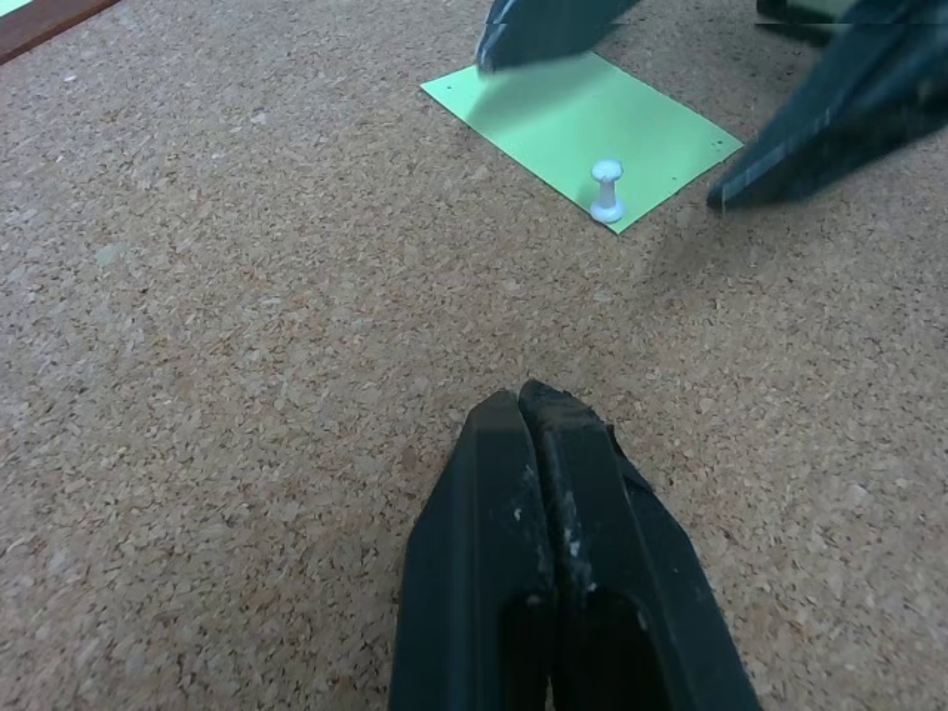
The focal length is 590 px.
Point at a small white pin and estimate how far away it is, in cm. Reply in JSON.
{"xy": [606, 191], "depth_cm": 13.0}
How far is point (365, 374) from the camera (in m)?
0.111
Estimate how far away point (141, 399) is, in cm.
10.8
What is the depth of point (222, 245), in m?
0.129
